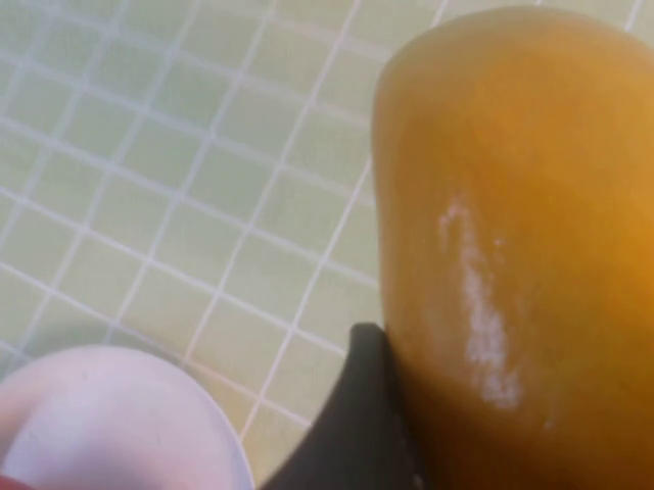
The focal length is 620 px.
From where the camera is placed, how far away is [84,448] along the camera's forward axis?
1.172 ft

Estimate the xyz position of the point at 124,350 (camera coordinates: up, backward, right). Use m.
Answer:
(-0.053, -0.356, -0.115)

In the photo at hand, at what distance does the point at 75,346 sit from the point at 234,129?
0.165m

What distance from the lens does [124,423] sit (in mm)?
356

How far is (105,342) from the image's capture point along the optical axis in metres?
0.373

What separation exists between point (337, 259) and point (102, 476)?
7.07 inches

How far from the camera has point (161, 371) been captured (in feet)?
1.126

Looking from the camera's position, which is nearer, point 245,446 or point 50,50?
point 245,446

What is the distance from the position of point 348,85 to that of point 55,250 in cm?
21.2

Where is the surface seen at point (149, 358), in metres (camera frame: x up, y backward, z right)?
(-0.056, -0.347, -0.098)

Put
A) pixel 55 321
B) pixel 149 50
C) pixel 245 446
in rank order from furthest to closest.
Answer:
pixel 149 50
pixel 55 321
pixel 245 446

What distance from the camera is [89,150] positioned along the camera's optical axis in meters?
0.411

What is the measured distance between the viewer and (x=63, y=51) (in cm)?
43.6

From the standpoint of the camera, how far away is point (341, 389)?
3.77 inches

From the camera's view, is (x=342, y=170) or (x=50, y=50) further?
(x=50, y=50)

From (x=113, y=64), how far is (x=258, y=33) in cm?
10.3

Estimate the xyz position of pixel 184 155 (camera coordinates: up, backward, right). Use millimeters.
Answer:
(65, -393, -89)

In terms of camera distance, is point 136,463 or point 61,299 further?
point 61,299

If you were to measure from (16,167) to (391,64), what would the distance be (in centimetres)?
25.8

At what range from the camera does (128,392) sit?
35.7 centimetres

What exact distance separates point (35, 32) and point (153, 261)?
0.672 ft

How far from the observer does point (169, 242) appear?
1.249ft

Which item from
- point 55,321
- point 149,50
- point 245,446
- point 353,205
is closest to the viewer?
point 245,446
